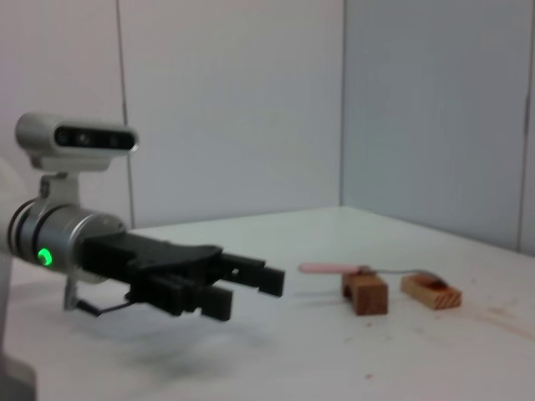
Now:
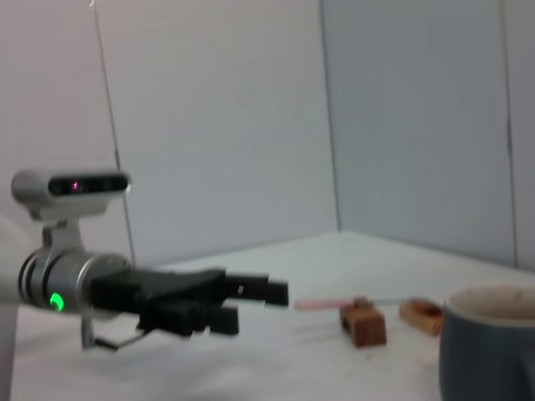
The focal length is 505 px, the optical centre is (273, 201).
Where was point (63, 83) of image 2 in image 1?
[72, 31]
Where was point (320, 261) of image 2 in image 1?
[321, 234]
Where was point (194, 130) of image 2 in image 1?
[202, 92]
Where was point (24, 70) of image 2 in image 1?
[33, 15]
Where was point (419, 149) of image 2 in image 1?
[430, 127]
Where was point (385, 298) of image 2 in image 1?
[389, 269]
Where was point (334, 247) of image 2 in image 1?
[335, 221]
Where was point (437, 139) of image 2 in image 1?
[450, 118]
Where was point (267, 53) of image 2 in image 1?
[282, 19]
